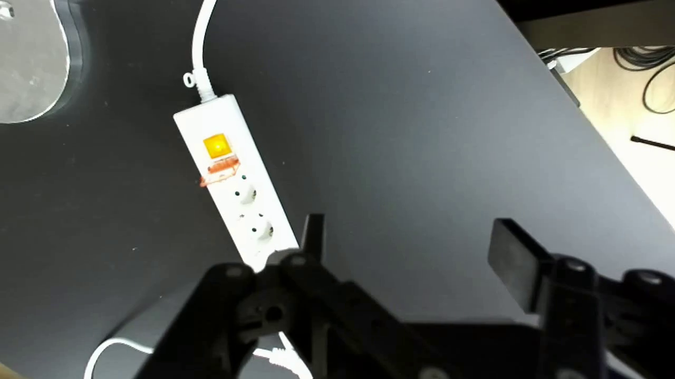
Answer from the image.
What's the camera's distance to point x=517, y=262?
Roughly 14.0 cm.
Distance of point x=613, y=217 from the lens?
Roughly 40.8 cm.
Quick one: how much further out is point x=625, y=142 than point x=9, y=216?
Roughly 74.3 cm.
